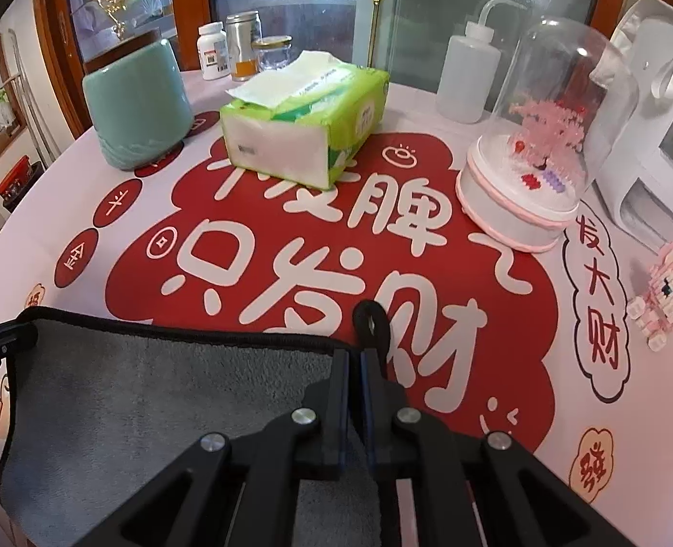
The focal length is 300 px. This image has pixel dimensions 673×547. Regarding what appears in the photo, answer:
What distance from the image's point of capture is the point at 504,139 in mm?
170

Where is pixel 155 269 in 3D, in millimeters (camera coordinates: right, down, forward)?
(-131, -3, 184)

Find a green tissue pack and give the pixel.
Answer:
(304, 118)

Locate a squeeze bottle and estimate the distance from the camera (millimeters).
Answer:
(468, 75), 255 millimeters

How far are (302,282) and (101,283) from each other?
6.53 inches

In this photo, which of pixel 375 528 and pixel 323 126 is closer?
pixel 375 528

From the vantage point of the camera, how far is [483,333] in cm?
16.3

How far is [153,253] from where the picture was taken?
0.192m

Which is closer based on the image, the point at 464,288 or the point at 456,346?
the point at 456,346

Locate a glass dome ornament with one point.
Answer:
[540, 142]

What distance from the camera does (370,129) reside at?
0.249 m

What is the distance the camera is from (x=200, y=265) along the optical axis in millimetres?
187

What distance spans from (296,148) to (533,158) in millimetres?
174

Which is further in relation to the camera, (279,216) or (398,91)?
(398,91)

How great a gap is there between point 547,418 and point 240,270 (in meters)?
0.219

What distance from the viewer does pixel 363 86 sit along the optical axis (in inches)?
8.11

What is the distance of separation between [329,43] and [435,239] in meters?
0.426

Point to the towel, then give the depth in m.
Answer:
(160, 407), 0.127 m

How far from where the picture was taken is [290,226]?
205 mm

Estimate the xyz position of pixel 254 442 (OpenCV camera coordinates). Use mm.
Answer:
(-24, 48, 71)

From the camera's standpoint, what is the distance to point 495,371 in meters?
0.149
